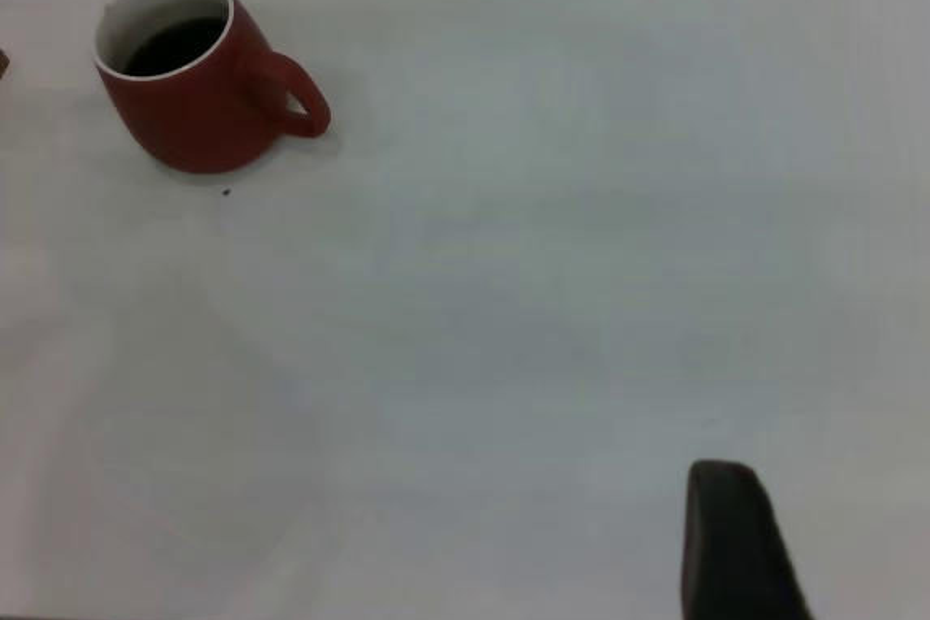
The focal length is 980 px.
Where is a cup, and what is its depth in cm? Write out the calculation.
Position in the image: (206, 112)
Edge pixels: (137, 141), (258, 30)
Apparent size = √((258 - 137)² + (141 - 30)²) = 164 px
Actual size ≈ 9.7 cm
Depth = focal length · actual size / apparent size = 980 · 9.7 / 164 = 58.0 cm
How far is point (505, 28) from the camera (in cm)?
63.1
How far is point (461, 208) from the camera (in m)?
0.565
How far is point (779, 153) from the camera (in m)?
0.569
